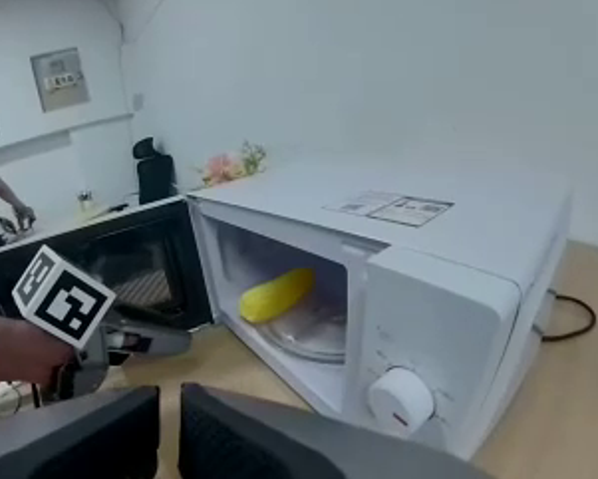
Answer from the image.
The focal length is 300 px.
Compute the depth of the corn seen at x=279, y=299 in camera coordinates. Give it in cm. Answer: roughly 45.4 cm
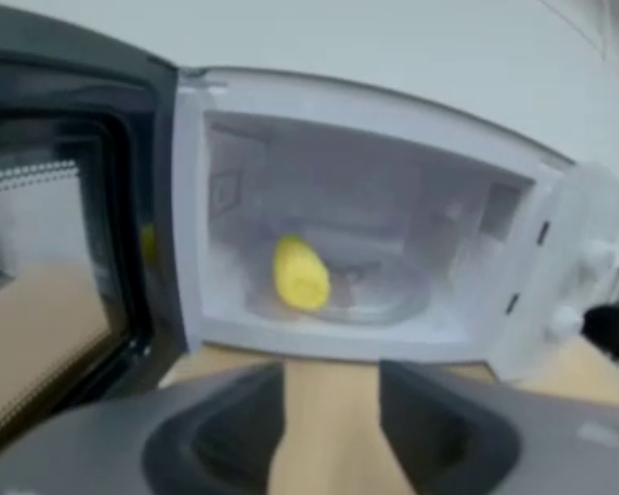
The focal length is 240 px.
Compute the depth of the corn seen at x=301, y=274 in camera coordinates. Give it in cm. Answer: roughly 20.6 cm
